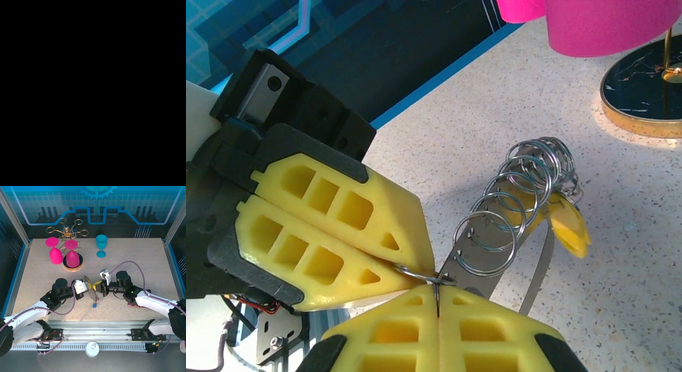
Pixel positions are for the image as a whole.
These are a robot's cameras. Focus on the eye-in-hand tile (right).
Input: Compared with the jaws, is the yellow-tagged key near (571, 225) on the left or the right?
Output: Right
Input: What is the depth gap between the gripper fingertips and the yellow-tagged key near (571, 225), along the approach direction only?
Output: Approx. 2.3 in
